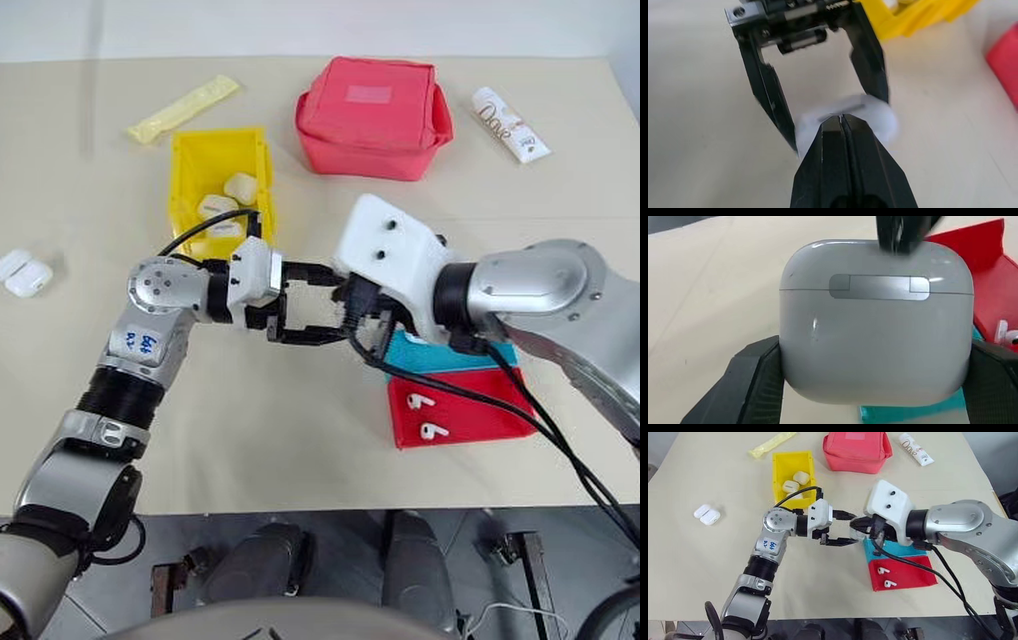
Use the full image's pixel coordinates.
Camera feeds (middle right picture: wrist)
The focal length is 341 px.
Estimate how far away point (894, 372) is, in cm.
8.7
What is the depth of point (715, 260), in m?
0.483
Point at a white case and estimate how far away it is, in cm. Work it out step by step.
Position in the image: (876, 323)
Opposite edges: (780, 320), (972, 326)
Size in the image = √((972 − 780)² + (326 − 320)²) = 192 px
True size ≈ 5.2 cm
Distance = focal length × true size / size in the image = 341 × 5.2 / 192 = 9.2 cm
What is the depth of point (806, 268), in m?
0.091
